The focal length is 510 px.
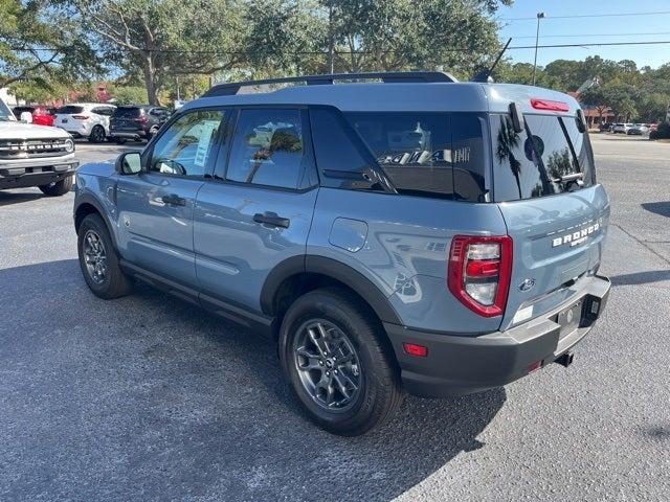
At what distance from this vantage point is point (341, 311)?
2.69 m

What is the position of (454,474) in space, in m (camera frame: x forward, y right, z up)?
(2.58, 0.61, -1.13)

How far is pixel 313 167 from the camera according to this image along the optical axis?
9.44 feet

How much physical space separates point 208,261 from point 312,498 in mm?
1720

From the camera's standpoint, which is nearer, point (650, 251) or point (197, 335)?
point (197, 335)

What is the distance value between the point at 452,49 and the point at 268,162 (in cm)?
2226

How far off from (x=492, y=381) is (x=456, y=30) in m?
22.9

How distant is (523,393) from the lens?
3344 mm

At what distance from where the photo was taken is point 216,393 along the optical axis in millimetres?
3281

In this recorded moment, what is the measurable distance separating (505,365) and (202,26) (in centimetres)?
2668

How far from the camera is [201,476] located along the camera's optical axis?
8.32ft

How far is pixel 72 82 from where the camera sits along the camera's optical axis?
29.9 metres

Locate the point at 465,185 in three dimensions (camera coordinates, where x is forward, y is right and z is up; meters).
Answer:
(2.33, 0.59, 0.30)

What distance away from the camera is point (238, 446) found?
2.77 metres

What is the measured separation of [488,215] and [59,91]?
35.9 m

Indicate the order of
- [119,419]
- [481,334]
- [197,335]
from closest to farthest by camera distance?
1. [481,334]
2. [119,419]
3. [197,335]

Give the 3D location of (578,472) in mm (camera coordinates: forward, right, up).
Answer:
(2596, 1235, -1123)

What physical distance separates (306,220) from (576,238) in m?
1.45

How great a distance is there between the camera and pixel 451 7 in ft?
72.2

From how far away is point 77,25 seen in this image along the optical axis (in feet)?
85.1

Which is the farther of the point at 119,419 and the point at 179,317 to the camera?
the point at 179,317

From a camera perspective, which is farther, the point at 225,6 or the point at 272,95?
the point at 225,6

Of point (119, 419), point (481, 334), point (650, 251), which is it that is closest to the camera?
point (481, 334)
